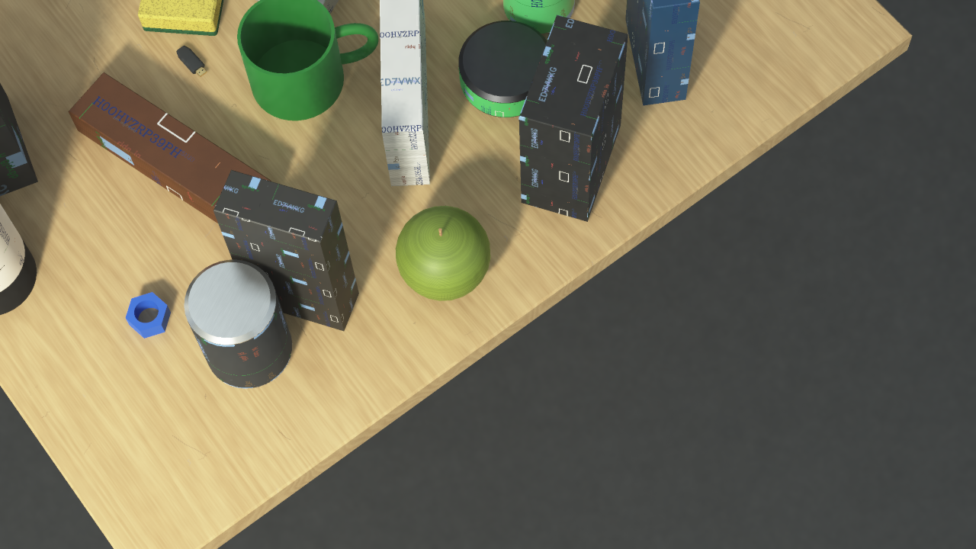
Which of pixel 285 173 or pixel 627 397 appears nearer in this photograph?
pixel 285 173

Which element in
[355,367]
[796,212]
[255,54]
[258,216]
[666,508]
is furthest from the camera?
[796,212]

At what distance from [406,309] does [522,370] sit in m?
0.648

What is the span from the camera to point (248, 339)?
1442mm

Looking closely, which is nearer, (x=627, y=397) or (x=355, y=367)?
(x=355, y=367)

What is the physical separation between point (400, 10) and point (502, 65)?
11.1 cm

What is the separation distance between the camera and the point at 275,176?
1.618 meters

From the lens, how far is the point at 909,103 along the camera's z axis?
2327 millimetres

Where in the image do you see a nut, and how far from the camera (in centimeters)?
(142, 305), 156.2 centimeters

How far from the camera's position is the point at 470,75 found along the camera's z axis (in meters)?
1.614

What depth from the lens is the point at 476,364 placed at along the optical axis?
220.1cm

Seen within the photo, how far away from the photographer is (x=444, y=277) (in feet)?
4.948

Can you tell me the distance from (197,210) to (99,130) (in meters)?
0.111

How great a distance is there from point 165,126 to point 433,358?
0.317m

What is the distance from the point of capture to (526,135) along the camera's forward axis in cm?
148.0

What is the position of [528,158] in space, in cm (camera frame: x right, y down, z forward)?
(3.3, -9.7, 151.8)

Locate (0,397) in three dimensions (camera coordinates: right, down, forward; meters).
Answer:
(-0.592, 0.149, 2.201)

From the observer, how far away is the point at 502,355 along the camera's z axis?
2204mm
